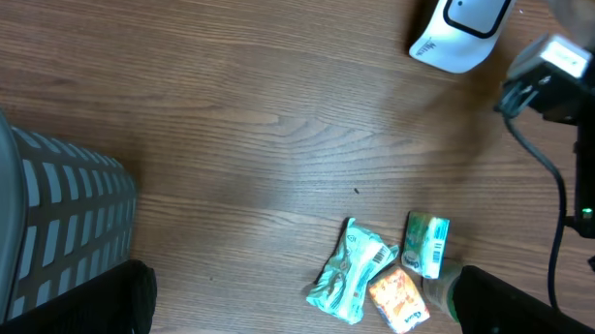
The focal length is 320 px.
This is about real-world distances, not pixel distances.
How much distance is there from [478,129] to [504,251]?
182mm

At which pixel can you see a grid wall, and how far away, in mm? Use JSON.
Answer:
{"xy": [57, 216], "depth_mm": 186}

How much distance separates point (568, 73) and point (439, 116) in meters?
0.180

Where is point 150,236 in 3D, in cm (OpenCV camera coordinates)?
(-18.2, 8.7, 39.1)

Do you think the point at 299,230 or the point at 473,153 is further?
the point at 473,153

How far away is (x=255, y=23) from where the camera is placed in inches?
16.18

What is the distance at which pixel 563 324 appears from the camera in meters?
0.060

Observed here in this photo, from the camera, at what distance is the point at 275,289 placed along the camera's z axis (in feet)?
1.344

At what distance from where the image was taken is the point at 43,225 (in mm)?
171

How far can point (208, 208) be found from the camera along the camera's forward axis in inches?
15.77

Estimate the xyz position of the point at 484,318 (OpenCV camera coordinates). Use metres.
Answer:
(0.049, 0.040, 0.080)

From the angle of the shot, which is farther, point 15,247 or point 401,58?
point 401,58

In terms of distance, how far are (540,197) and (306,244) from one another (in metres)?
0.356

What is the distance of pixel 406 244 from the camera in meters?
0.421

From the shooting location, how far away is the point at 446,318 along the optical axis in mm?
438

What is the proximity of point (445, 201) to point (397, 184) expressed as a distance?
2.96 inches

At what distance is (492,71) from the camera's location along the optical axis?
45.1 centimetres

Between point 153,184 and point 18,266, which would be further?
point 153,184
